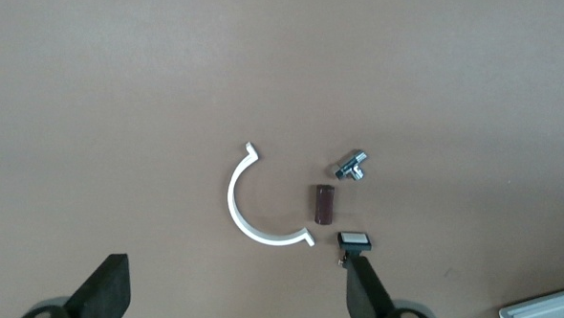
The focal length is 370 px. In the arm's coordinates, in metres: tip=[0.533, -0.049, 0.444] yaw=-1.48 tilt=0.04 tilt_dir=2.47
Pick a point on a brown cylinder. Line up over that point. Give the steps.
Brown cylinder: at (325, 192)
Where the gripper would land: (263, 141)
Gap right in the image ≈ 0.099 m
Gap up in the image ≈ -0.080 m
Image right, in the arm's axes = (cos(yaw), sin(yaw)) = (cos(-1.48), sin(-1.48)) = (0.091, -0.996)
Image up, in the arm's axes = (-sin(yaw), cos(yaw)) = (0.996, 0.091)
Move = gap right × image right + gap up × image up = 0.099 × (0.091, -0.996) + (-0.080) × (0.996, 0.091) = (-0.071, -0.106) m
Goal = tip + move = (0.533, -0.049) + (-0.071, -0.106) = (0.462, -0.155) m
Length of the move = √((-0.071)² + (-0.106)²) = 0.128 m
Already lined up (within 0.02 m)? 0.128 ≥ 0.02, so no
